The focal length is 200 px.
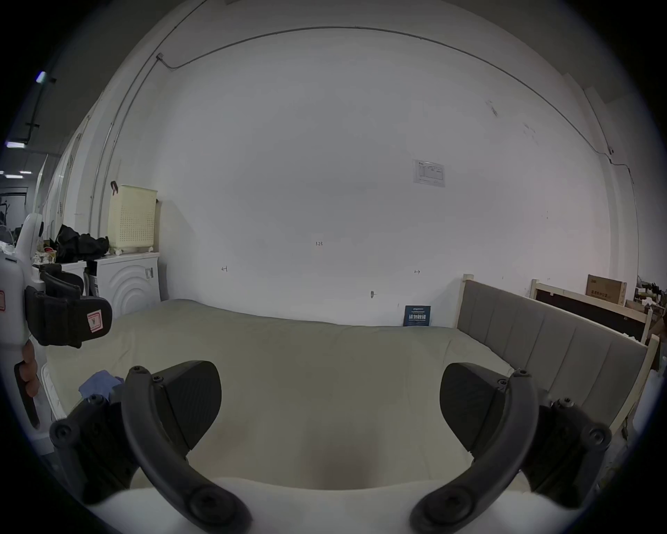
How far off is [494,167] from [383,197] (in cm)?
97.8

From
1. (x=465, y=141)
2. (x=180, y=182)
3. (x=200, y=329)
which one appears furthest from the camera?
(x=180, y=182)

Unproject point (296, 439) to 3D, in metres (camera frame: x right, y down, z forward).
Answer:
(-0.088, 0.407, 0.344)

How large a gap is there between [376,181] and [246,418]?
125.3 cm

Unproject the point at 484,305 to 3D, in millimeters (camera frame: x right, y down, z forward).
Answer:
(782, 198, 824)

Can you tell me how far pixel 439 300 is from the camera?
1.154 m

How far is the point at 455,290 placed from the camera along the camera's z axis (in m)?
1.143

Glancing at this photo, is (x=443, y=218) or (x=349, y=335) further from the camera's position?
(x=443, y=218)

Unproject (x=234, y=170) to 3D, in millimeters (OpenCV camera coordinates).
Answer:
(-666, -653, 1119)

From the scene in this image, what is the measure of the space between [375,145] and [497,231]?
3.447ft

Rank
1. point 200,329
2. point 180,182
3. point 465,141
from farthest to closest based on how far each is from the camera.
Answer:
point 180,182, point 465,141, point 200,329

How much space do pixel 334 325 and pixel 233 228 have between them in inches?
34.64

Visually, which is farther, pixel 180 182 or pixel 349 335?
pixel 180 182

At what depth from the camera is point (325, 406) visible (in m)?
0.474

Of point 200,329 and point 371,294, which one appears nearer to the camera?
point 200,329

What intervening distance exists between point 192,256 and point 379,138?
1.522 metres

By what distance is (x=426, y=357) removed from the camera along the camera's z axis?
741 millimetres

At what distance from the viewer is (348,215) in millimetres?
1128

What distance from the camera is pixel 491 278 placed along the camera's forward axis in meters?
1.125

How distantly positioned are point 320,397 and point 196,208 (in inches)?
55.38

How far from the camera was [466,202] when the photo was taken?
108.5 cm

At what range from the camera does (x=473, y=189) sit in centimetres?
107.2

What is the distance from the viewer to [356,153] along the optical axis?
1.085 m
